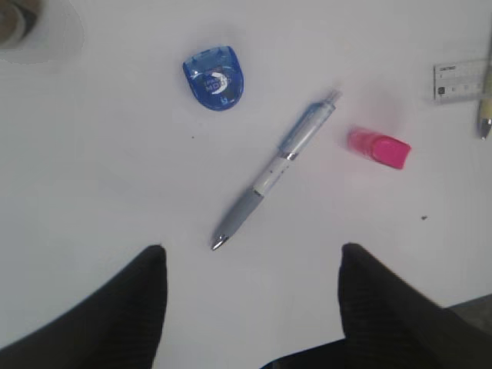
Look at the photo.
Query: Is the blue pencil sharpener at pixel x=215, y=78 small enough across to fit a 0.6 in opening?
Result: no
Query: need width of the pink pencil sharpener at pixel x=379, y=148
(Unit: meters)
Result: about 0.02 m
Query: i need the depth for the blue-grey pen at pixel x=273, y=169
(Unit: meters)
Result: about 0.28 m
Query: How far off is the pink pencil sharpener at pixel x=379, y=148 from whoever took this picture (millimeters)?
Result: about 256 mm
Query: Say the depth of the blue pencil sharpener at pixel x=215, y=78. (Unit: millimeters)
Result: about 247 mm
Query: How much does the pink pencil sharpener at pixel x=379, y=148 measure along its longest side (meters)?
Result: about 0.05 m
